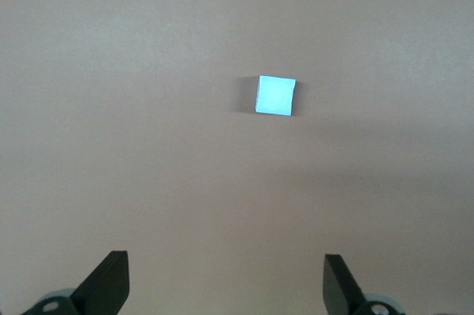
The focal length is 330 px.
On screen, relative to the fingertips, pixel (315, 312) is lower.
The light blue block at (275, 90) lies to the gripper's right.
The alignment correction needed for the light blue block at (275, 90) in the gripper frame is 58 millimetres right and 124 millimetres up.
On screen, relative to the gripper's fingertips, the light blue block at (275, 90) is higher.
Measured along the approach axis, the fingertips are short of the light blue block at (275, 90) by 413 millimetres.
